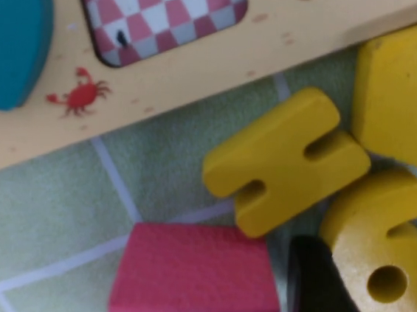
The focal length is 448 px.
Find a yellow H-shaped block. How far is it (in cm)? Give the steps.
Position in the image: (287, 163)
Endpoints: (235, 197), (336, 129)
Span in pixels = sqrt((336 - 235)^2 + (197 - 129)^2) = 122 px
True span ≈ 3.0 cm
Depth = focal length * true span / span in pixels = 448 * 3.0 / 122 = 11.0 cm
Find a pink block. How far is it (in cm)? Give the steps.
Position in the image: (194, 278)
Endpoints: (115, 277), (273, 277)
Span in pixels = 273 - 115 = 158 px
True span ≈ 3.4 cm
Depth = focal length * true span / span in pixels = 448 * 3.4 / 158 = 9.6 cm
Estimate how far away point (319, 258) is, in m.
0.100
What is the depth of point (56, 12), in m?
0.102
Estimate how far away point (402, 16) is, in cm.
9.7
